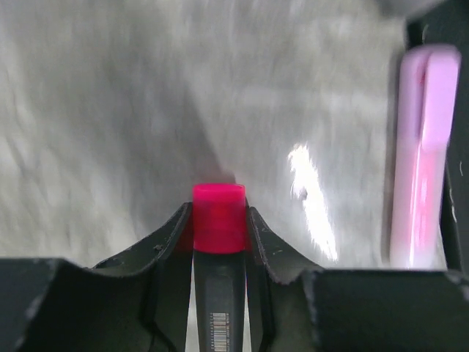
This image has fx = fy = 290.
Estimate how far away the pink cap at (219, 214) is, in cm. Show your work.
Real span ≈ 3.2 cm
Edge pixels: (219, 184), (219, 253)
Apparent span = 253 − 184 = 69 px
Distance from the camera = focal length × real span ÷ apparent span = 290 × 3.2 ÷ 69 = 13.4 cm
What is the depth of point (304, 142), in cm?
15.0
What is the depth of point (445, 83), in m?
0.13
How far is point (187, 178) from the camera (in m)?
0.15
